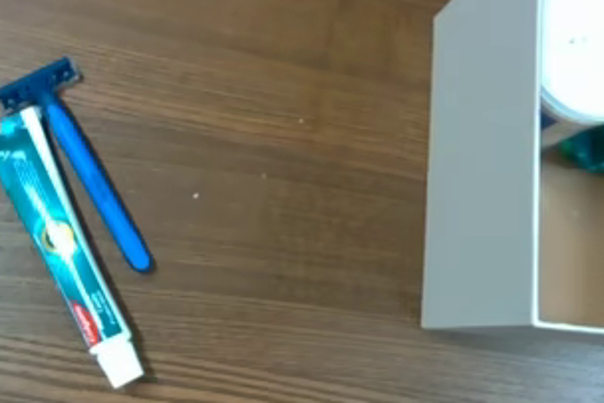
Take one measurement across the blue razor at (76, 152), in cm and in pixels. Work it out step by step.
True span ≈ 11.3 cm
Edges: (32, 74), (144, 271)
Span in the image = sqrt((144 - 32)^2 + (271 - 74)^2) = 227 px
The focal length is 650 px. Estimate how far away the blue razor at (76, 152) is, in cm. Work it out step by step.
Distance from the camera = focal length * true span / span in the image = 650 * 11.3 / 227 = 32.4 cm
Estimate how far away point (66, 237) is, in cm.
30.9
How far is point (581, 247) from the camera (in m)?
0.381
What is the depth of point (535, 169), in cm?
26.2
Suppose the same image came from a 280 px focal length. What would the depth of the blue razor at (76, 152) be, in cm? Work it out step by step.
Distance from the camera = focal length * true span / span in the image = 280 * 11.3 / 227 = 13.9 cm
